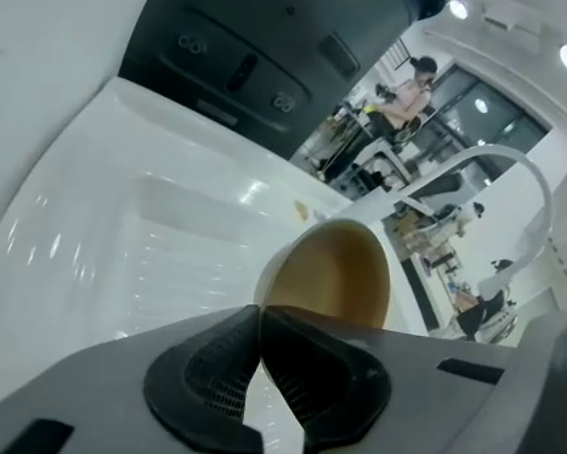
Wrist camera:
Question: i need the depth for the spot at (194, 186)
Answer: 20.5cm

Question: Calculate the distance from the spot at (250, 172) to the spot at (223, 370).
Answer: 24.3cm

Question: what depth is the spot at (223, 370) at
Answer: 7.5cm

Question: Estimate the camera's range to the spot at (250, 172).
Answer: 27.2cm

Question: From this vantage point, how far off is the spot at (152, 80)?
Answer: 28.5cm

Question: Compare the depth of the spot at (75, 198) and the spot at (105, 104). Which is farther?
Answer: The spot at (105, 104)

